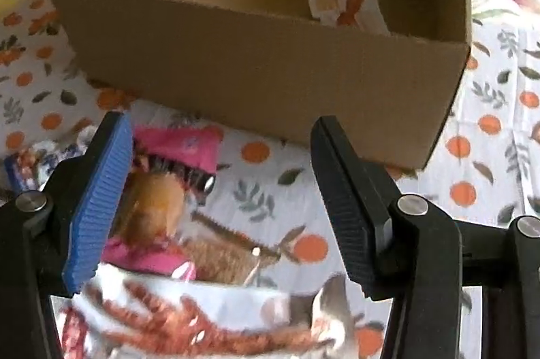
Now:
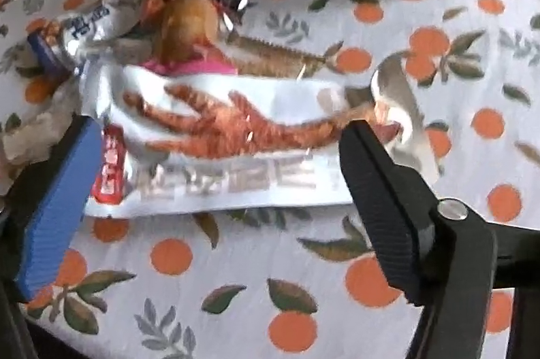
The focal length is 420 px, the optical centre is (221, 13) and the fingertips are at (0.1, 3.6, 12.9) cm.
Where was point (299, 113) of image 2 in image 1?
[242, 321]
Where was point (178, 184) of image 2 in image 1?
out of view
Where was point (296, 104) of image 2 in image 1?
[241, 313]
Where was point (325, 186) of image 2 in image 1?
out of view
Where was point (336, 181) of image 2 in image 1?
out of view
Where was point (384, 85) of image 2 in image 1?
[326, 302]
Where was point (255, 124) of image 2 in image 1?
[201, 327]
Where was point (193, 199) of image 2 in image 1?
out of view
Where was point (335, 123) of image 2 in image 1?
[271, 337]
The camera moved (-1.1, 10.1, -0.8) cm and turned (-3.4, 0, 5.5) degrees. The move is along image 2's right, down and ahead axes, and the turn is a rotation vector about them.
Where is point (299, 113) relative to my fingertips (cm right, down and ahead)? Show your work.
Match in image 1: (242, 321)
Lens distortion: too large to triangulate
Depth by eye: about 19.3 cm
Right of the camera: about 3.7 cm
Down from the camera: about 4.8 cm
Offset = (right, down, depth) - fingertips = (3.7, 4.8, 19.3) - (0.1, 3.6, 12.9) = (3.6, 1.2, 6.4) cm
Would closing now pinch that exact spot? no
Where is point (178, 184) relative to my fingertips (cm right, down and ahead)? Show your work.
Match in image 1: out of view, so can't triangulate
Depth by eye: about 17.6 cm
Right of the camera: about -1.9 cm
Down from the camera: about 7.6 cm
Offset = (right, down, depth) - fingertips = (-1.9, 7.6, 17.6) - (0.1, 3.6, 12.9) = (-2.0, 4.0, 4.7) cm
Would closing now pinch that exact spot? no
